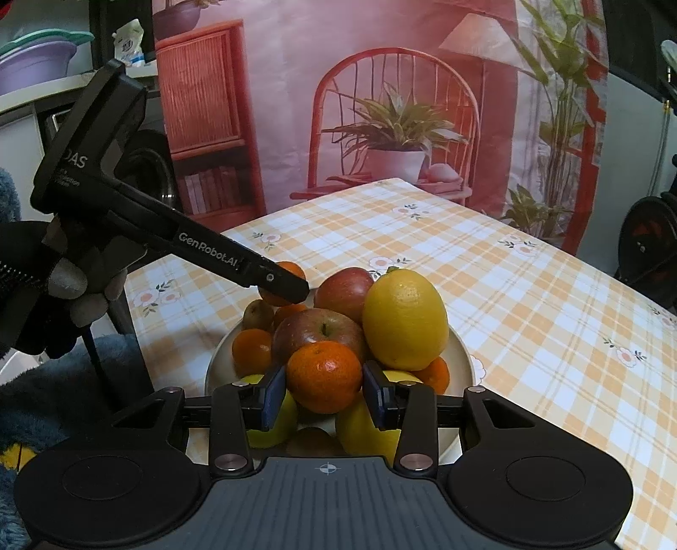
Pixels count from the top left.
[request] distance camera the large yellow lemon near (405, 325)
1. 17.5 cm 2. 29.5 cm 3. 10.4 cm
[reply] 1
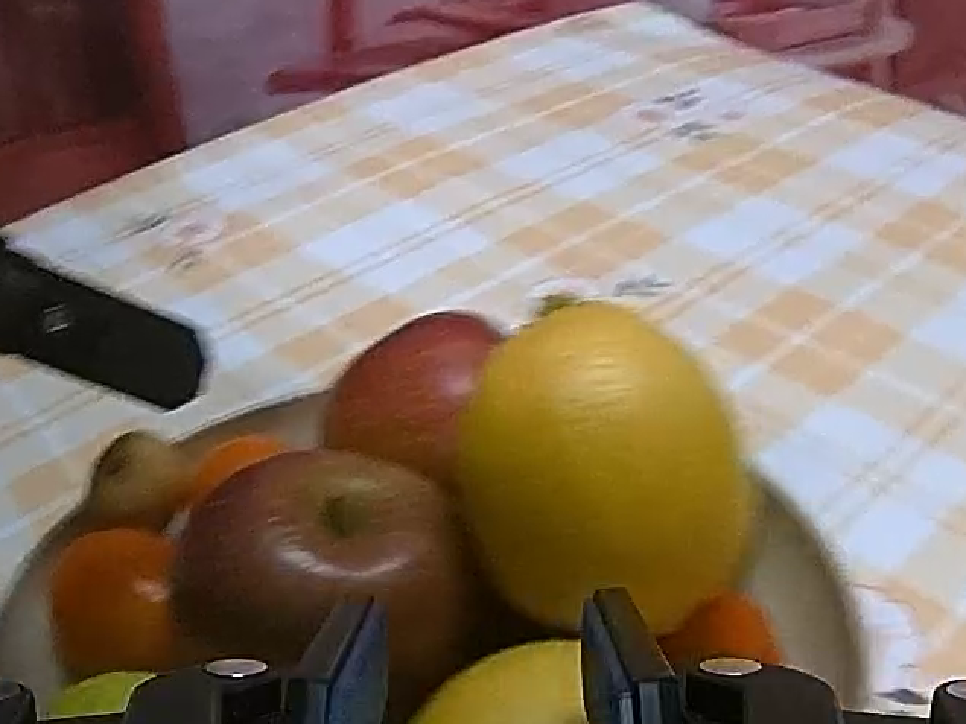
[request] distance camera the bowl near (793, 575)
1. 52.9 cm 2. 25.2 cm
[reply] 2
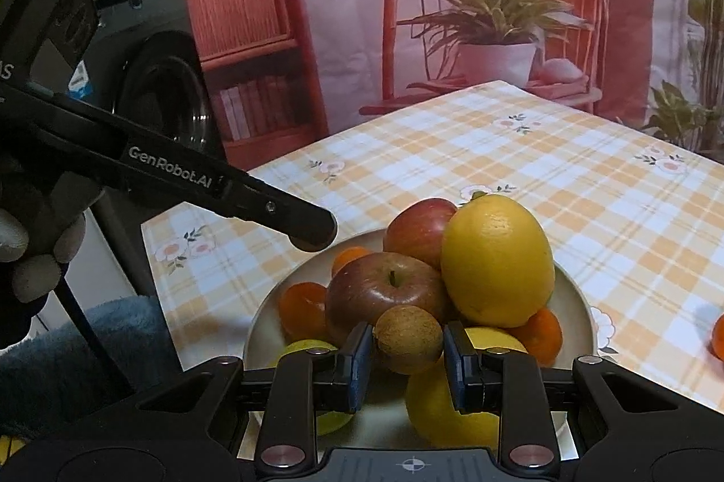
[request] distance camera the bowl near (381, 423)
1. 20.4 cm 2. 207.7 cm 3. 44.2 cm 4. 95.8 cm
[reply] 1
